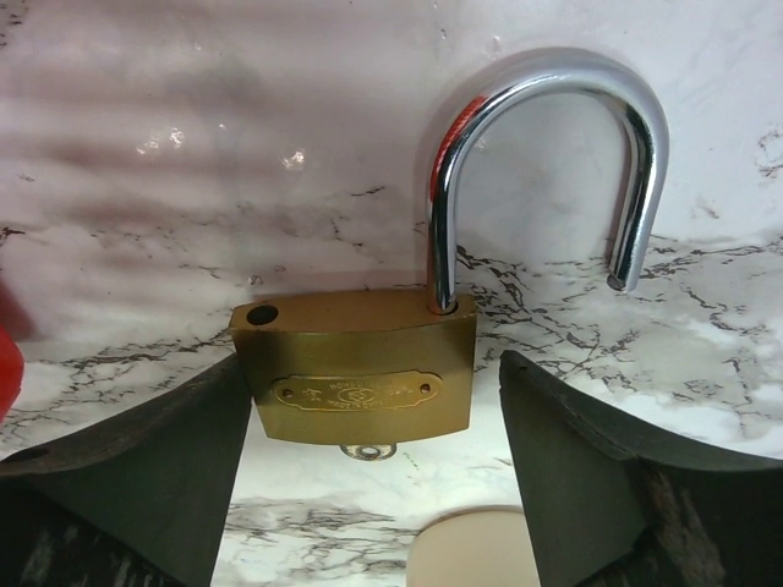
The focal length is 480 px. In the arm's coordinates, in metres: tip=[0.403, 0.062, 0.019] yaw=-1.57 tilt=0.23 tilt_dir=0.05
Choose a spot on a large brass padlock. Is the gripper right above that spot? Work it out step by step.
Large brass padlock: pixel (355, 379)
Going straight down, the gripper lands at: (375, 359)
Offset right in the image ~ -0.005 m
Offset up in the image ~ 0.005 m (measured in the arm's xy plane; from this camera angle, the point appears below the landing spot)
Image right, in the arm's axes = (cos(yaw), sin(yaw)) = (cos(-1.57), sin(-1.57)) = (0.001, -1.000)
Image up, in the arm's axes = (-sin(yaw), cos(yaw)) = (1.000, 0.001)
Move = offset right * image right + offset up * image up = -0.005 * (0.001, -1.000) + 0.005 * (1.000, 0.001) = (0.005, 0.005) m
Target = tip + move = (0.403, 0.062) + (0.005, 0.005) = (0.408, 0.067) m
Distance to move = sqrt(0.005**2 + 0.005**2) = 0.007 m
Lined up (within 0.02 m)? 0.007 < 0.02, so yes
